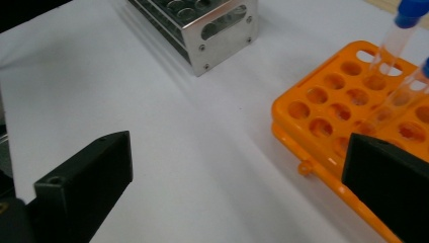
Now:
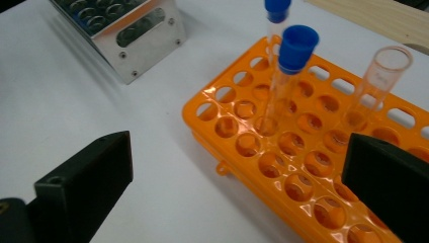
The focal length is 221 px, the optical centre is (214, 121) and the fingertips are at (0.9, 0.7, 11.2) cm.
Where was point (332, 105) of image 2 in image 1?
out of view
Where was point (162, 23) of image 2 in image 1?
[241, 20]
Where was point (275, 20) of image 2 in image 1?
[404, 25]
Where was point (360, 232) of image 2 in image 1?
out of view
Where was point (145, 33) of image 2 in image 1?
[225, 28]
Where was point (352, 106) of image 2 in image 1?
out of view
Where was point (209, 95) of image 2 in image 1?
[301, 94]
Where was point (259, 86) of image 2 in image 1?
[352, 91]
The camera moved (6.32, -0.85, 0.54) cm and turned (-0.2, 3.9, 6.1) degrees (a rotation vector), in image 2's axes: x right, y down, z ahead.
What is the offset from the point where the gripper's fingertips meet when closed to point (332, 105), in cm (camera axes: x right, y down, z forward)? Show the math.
Same point in image 1: out of view, so can't triangulate
Estimated depth ≈ 17.3 cm
Right of the camera = (x - centre x) * depth / focal length = (332 - 214) * 17.3 / 221 = 9.2 cm
Down from the camera = (y - centre y) * depth / focal length = (105 - 121) * 17.3 / 221 = -1.3 cm
Offset = (right, down, depth) - fingertips = (9.2, -1.3, 17.3) - (0.9, 0.7, 11.2) = (8.3, -2.0, 6.1) cm
Between the fingers? no
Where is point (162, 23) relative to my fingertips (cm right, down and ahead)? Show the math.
Same point in image 1: (241, 20)
Lens distortion: small
Corrected for the turn = (241, 20) rotated by (0.2, -3.9, -6.1) degrees = (215, 18)
Disparity in x = 215 - 162 = 53 px
Pixels from centre = 215 - 214 = 1 px
Depth = (focal length * move right - pixels from centre * move ahead) / disparity = (221 * 6.32 - 1 * 0.54) / 53 = (1396.72 - 0.54) / 53 = 1396.18 / 53 = 26.3 cm
Right of the camera = (x - centre x) * depth / focal length = (162 - 214) * 26.3 / 221 = -6.2 cm
Down from the camera = (y - centre y) * depth / focal length = (23 - 121) * 26.3 / 221 = -11.7 cm
Offset = (right, down, depth) - fingertips = (-6.2, -11.7, 26.3) - (0.9, 0.7, 11.2) = (-7.1, -12.4, 15.1) cm
Between the fingers? no
